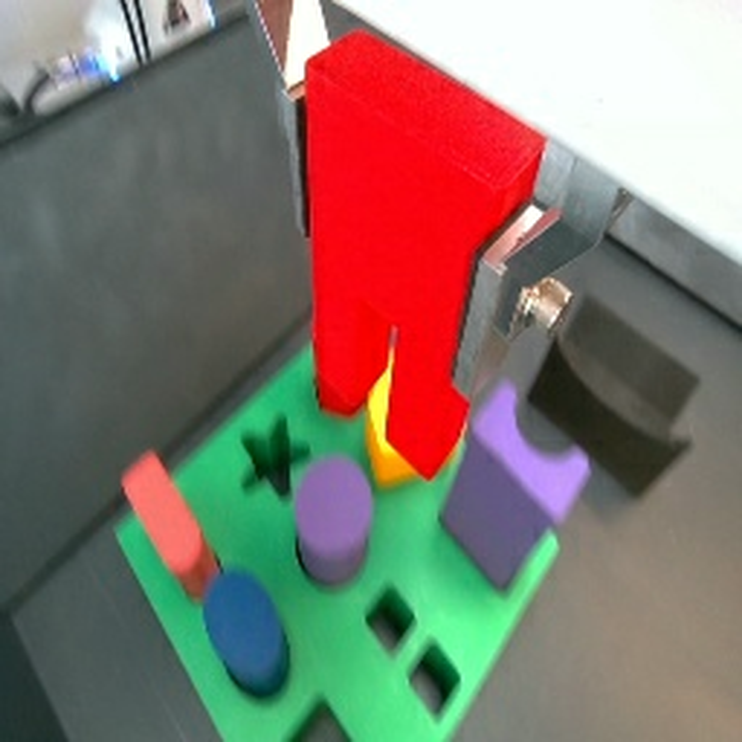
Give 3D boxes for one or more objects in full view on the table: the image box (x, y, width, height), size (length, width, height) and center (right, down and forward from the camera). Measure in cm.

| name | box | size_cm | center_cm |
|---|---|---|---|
| black curved block | [528, 299, 171, 194] | [11.9, 11.0, 6.5] | [23.1, 0.6, 42.8] |

